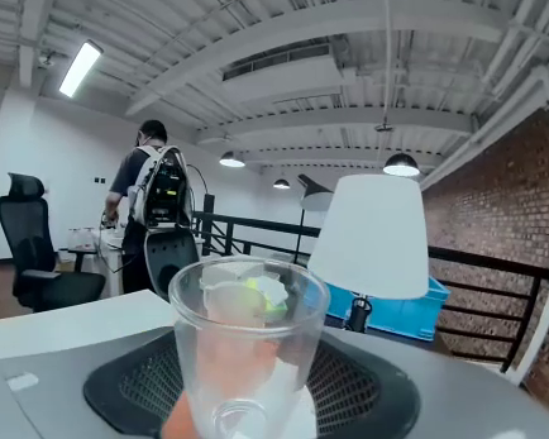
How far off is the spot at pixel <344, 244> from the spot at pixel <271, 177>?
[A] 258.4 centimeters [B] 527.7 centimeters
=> [B] 527.7 centimeters
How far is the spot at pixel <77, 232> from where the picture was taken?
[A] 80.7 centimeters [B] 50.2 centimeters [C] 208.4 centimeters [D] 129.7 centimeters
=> [C] 208.4 centimeters
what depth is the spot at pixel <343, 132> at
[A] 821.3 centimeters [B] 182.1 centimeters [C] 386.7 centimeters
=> [C] 386.7 centimeters
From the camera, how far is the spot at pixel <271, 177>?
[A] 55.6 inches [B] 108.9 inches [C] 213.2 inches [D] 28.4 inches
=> [C] 213.2 inches
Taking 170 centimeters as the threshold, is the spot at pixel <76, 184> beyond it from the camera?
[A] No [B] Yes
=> [B] Yes
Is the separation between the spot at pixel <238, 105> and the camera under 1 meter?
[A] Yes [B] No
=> [B] No
